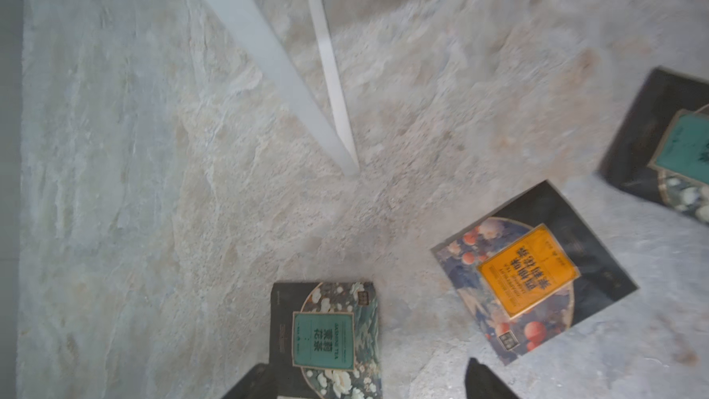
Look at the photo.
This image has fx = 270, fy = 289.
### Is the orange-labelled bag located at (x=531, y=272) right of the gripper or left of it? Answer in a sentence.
I'm going with right.

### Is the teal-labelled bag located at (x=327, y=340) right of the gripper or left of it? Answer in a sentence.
I'm going with left.

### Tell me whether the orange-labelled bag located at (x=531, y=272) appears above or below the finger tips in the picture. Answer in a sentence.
In the picture, the orange-labelled bag located at (x=531, y=272) is above the finger tips.

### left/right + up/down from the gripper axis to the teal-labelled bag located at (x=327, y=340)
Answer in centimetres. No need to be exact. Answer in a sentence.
Shift 3cm to the left and 7cm down.

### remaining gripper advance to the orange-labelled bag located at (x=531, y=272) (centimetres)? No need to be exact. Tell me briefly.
8cm more.

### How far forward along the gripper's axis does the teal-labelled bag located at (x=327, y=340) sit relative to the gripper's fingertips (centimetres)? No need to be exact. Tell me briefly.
Looks like 7cm.

